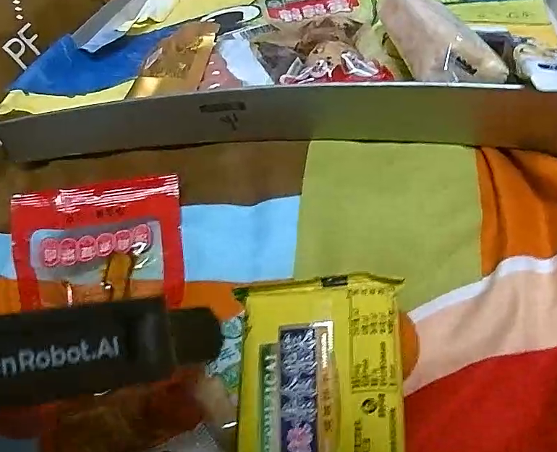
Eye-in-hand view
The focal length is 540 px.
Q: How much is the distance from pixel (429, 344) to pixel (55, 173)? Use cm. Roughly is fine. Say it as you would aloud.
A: Twenty-four centimetres
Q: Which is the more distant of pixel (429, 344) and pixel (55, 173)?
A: Pixel (55, 173)
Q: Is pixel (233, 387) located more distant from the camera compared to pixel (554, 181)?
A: No
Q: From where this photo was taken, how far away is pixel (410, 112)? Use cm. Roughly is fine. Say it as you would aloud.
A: Twenty-three centimetres
